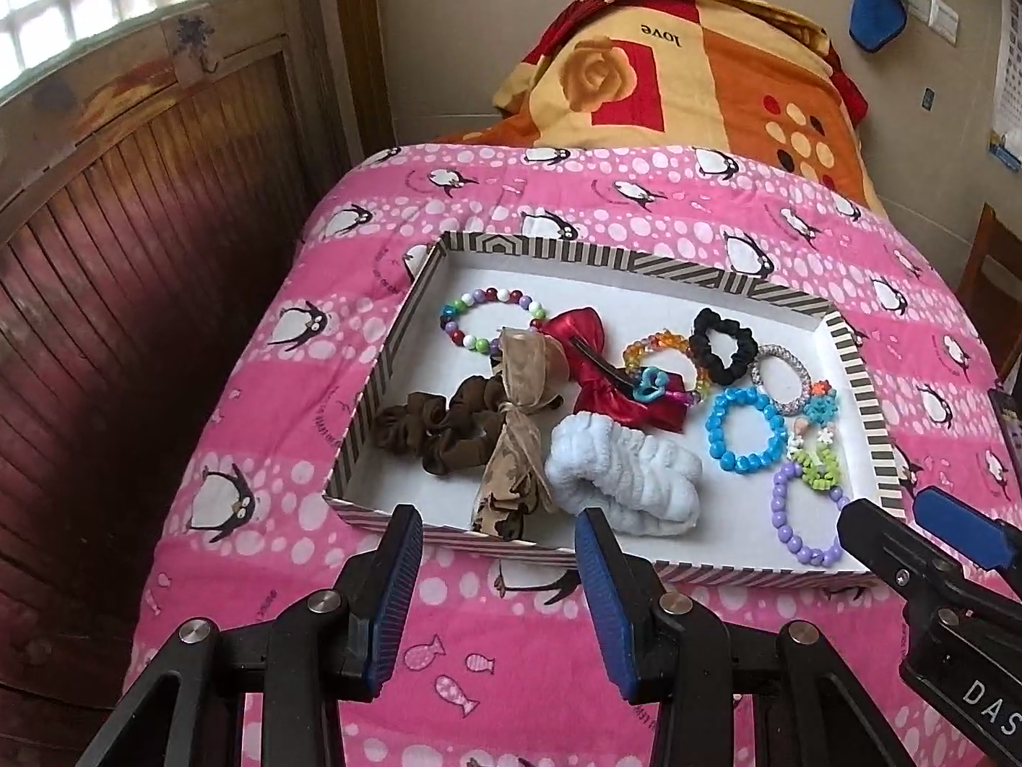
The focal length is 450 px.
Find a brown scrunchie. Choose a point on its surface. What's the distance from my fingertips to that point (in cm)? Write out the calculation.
Where the fingertips would meet: at (495, 530), depth ≈ 13.1 cm
Brown scrunchie: at (451, 439), depth ≈ 23.4 cm
Ahead = object depth − fingertip depth = 23.4 − 13.1 = 10.3 cm
Right of the fingertips ≈ -2.3 cm
Down from the fingertips ≈ -2.2 cm
Total distance = √(ahead² + right² + down²) = √(10.3² + (-2.3)² + (-2.2)²) = 10.8 cm
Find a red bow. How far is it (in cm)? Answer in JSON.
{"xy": [600, 396], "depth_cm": 25.6}
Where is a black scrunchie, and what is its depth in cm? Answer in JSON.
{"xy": [708, 321], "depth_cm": 29.8}
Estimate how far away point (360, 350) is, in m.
0.296
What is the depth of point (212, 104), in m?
0.308
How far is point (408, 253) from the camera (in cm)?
34.4
